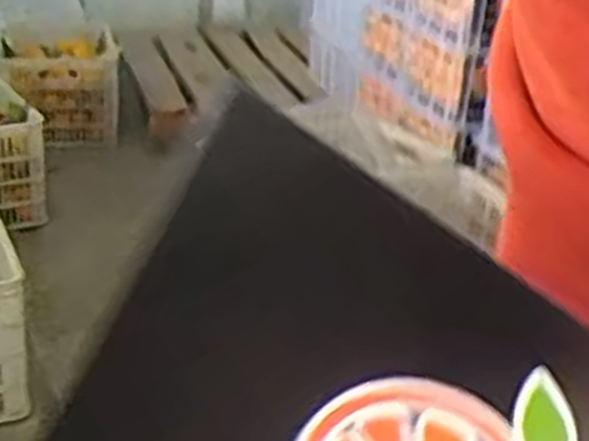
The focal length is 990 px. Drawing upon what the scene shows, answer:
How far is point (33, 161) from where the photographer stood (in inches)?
86.27

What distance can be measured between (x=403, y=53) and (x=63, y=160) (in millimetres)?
973

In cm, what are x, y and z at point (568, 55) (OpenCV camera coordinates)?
(6.1, -3.7, 22.2)

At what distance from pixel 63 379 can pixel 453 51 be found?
1.066 meters

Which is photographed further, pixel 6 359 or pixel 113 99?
pixel 113 99

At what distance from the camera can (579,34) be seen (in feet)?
0.706

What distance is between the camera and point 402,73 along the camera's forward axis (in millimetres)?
2263

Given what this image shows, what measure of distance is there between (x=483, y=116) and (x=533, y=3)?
1.893 meters

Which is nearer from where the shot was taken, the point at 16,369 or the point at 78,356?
the point at 16,369

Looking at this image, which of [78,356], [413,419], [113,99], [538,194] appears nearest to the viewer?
[413,419]

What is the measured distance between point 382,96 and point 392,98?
42mm

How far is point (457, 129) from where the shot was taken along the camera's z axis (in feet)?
6.903

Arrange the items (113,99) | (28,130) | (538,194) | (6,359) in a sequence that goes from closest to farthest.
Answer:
(538,194), (6,359), (28,130), (113,99)

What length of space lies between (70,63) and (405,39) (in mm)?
972

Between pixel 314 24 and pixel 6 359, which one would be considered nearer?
pixel 6 359

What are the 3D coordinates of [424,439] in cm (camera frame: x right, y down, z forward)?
(2.8, 4.7, 21.4)

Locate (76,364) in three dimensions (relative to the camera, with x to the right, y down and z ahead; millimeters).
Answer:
(-385, 254, 1731)

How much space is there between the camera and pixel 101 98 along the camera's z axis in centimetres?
267.8

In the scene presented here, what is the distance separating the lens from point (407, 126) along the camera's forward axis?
218.5cm

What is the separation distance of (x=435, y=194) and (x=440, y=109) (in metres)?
0.253

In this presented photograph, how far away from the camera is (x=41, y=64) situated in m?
2.671

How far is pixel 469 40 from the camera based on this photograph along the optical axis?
2017mm

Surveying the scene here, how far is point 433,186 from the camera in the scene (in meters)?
1.956
